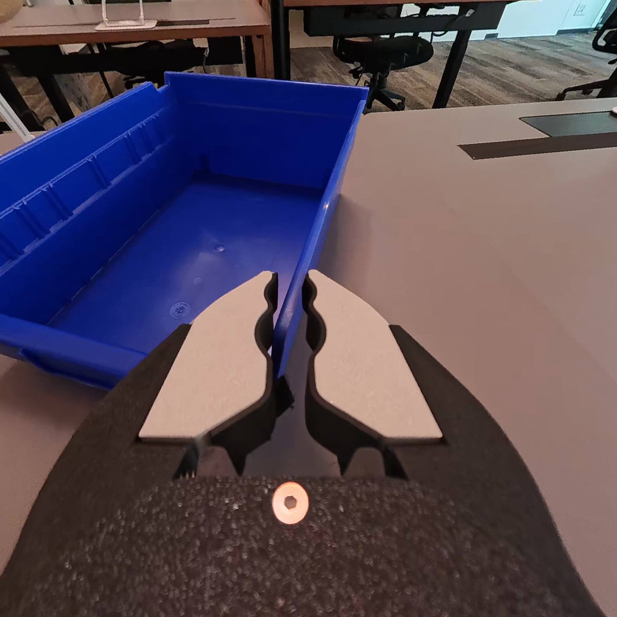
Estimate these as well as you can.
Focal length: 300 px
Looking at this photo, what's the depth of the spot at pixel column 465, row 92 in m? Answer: 2.665 m
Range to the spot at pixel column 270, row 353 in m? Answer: 0.126 m
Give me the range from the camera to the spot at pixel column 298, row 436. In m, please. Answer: 0.181 m
